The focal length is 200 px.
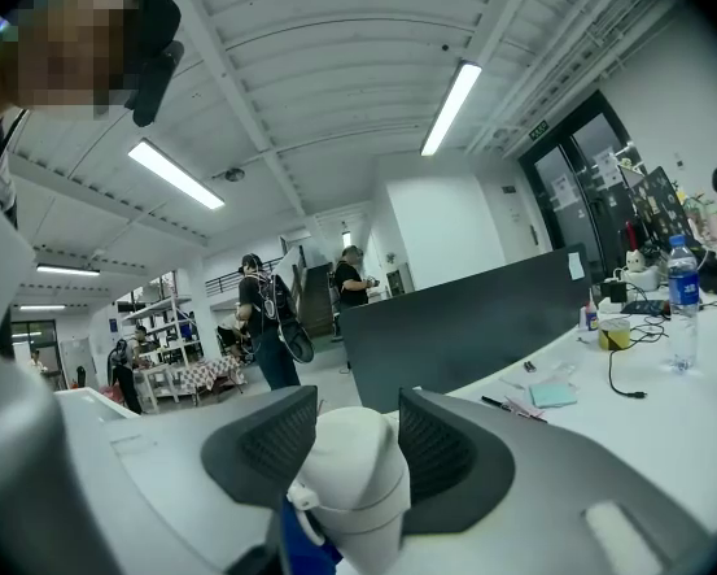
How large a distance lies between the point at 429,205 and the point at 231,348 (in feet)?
14.385

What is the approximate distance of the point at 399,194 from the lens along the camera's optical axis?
7.961 feet

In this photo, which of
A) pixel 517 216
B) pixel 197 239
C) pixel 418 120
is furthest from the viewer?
pixel 197 239

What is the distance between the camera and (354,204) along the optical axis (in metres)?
3.479

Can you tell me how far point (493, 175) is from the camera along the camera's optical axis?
2.556 meters

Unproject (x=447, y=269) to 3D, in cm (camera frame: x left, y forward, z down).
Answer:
(-113.1, 235.2, -23.4)

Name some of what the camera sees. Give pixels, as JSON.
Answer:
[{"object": "cloth", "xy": [306, 567]}]

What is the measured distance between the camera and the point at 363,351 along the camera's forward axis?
376 mm

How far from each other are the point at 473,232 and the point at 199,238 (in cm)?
456.1

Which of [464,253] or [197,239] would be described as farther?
[197,239]

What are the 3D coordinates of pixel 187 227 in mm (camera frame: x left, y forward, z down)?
(2900, 2640, -1033)

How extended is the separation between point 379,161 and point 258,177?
164.9 cm

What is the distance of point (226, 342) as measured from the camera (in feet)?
11.754

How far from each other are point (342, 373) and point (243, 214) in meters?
3.104

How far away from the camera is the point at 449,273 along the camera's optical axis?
234.9cm

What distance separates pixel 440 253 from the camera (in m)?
2.366

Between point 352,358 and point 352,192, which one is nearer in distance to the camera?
point 352,358

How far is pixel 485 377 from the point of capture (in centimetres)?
39.4
